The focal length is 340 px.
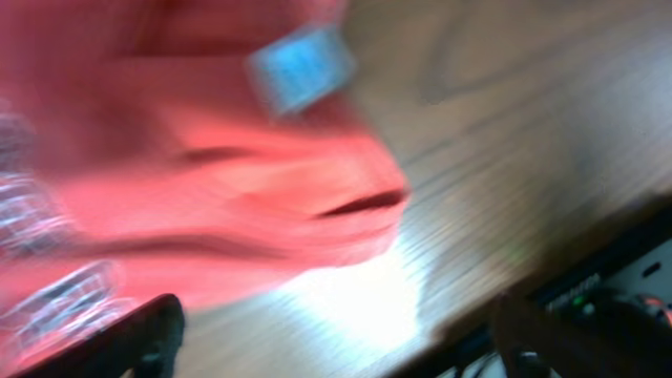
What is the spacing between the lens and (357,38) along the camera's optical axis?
193 millimetres

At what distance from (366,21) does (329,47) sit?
0.086 ft

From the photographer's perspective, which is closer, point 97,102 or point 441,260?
point 97,102

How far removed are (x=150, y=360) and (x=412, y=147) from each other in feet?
0.575

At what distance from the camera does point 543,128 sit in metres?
0.227

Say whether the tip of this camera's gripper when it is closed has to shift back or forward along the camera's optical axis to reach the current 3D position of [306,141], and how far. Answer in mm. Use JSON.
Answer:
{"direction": "forward", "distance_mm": 104}

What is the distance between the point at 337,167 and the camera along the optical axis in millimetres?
207

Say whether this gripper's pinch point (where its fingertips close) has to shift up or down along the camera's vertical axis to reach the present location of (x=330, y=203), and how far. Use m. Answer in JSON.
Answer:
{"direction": "up", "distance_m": 0.025}

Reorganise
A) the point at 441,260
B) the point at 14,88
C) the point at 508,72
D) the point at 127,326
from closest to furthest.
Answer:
1. the point at 127,326
2. the point at 14,88
3. the point at 508,72
4. the point at 441,260

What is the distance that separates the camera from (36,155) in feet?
0.584

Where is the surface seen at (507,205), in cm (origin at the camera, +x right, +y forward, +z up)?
(11.8, 23.7, -1.1)

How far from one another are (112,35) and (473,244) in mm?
250

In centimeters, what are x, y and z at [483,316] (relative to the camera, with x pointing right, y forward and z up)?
(11.0, 25.7, -9.6)

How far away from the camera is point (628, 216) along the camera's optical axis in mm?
258

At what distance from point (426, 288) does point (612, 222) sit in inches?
6.04

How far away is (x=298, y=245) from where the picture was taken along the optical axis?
8.51 inches

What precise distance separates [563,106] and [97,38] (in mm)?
279

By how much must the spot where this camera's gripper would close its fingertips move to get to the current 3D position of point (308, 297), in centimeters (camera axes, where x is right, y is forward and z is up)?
(-1.9, 13.3, -3.9)

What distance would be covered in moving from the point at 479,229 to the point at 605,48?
0.143 metres

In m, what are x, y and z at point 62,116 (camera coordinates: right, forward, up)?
(-0.144, 0.176, 0.038)

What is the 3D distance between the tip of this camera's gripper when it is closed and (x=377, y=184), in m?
0.128

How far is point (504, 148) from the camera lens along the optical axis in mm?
226

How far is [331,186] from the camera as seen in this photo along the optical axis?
0.209m

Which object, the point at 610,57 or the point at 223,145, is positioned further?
the point at 610,57

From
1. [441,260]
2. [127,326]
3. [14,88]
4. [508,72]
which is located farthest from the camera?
[441,260]

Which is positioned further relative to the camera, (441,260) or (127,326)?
(441,260)

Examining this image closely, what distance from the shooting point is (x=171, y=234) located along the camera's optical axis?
0.198m
